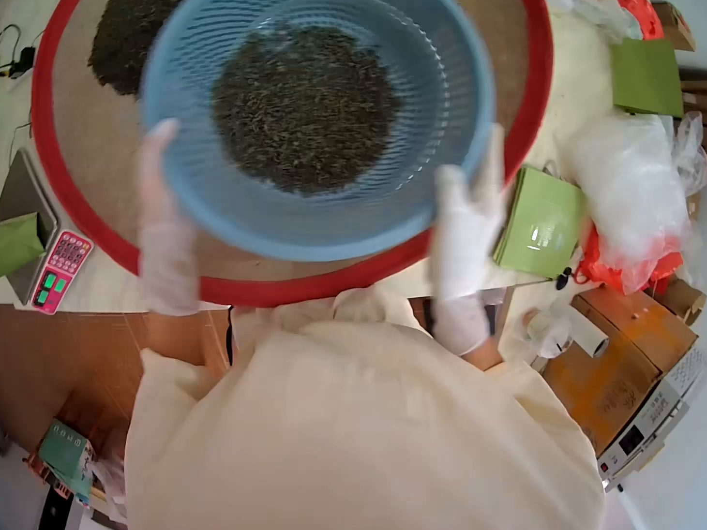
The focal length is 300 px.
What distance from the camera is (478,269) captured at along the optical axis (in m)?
0.245

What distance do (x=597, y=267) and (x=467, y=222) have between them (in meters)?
0.724

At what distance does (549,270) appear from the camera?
639mm

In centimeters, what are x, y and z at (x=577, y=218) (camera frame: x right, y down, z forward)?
(57.0, -11.5, 59.3)

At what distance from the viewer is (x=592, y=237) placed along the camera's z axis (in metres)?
0.610

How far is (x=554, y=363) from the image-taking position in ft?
2.585

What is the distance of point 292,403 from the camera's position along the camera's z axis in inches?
8.34

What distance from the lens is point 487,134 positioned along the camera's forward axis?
0.235m

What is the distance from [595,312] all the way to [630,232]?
0.252m

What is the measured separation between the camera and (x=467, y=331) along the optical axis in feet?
0.904

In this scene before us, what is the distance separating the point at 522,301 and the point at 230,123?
0.756 meters

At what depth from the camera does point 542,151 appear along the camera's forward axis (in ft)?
1.755

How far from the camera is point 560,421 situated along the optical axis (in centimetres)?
18.7

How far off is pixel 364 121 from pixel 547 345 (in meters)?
0.634

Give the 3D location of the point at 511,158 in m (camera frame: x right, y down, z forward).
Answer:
(0.229, -0.153, 0.368)

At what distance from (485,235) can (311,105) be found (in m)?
0.232

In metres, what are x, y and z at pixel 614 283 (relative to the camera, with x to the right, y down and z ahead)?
(0.767, 0.059, 0.626)
